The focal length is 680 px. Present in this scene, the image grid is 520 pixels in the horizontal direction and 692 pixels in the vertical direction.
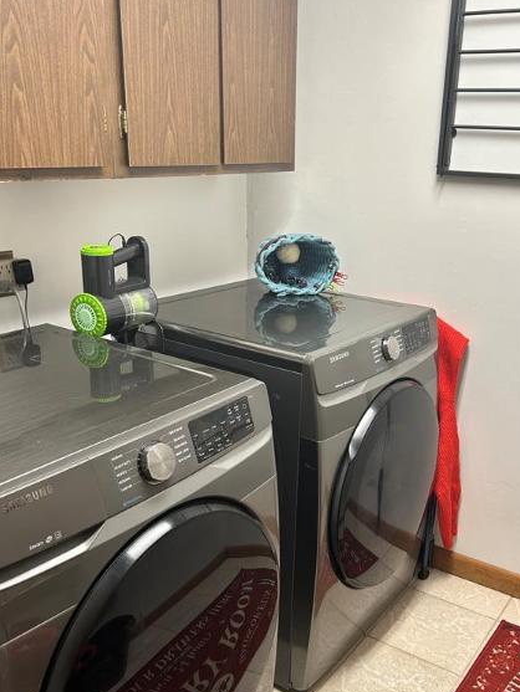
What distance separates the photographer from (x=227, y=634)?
3.96 feet

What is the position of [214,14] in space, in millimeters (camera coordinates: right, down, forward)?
(-107, -796, 1700)

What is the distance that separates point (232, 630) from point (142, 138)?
1066 mm

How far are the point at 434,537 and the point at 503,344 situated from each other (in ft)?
2.33

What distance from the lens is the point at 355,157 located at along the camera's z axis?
83.9 inches

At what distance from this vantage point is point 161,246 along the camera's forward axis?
211 cm

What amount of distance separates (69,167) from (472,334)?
1239mm

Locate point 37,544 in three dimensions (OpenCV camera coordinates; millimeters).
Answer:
(-292, 263, 896)

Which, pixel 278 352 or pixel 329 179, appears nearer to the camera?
pixel 278 352

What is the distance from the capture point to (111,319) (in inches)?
61.8

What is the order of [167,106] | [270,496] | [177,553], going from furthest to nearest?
[167,106], [270,496], [177,553]

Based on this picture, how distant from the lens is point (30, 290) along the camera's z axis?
174 cm

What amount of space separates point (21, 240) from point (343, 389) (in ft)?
2.84

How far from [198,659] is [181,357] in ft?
2.57

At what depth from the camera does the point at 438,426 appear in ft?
6.51

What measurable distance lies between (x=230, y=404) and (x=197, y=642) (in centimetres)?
42

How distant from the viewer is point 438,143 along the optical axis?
198 cm

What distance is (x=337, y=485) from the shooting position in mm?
1540

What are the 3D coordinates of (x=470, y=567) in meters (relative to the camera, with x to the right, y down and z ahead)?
(0.70, 0.73, 2.18)

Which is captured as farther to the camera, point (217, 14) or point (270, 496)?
point (217, 14)

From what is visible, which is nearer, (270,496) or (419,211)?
(270,496)

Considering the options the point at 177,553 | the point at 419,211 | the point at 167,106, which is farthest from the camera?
the point at 419,211

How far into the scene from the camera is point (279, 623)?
1661 mm
